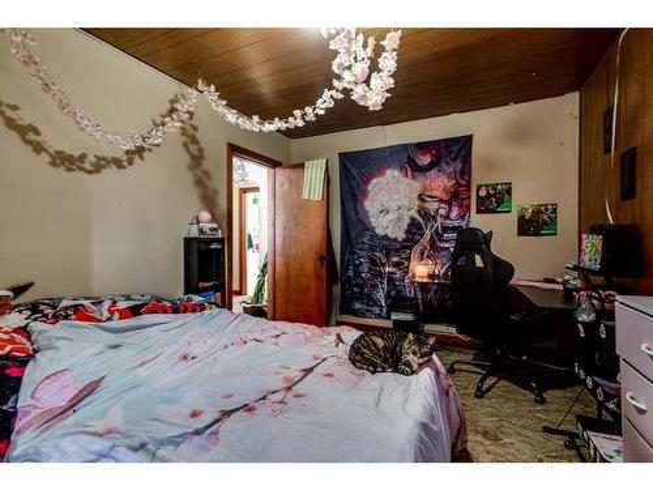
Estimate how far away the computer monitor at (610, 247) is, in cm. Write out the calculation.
Opposite edges: (578, 251), (643, 251)
Actual span ~ 37.0 cm
Span in the image = 643 - 578 = 65 px
Focal length ~ 310 px
Depth = focal length * actual span / span in the image = 310 * 37.0 / 65 = 176.5 cm
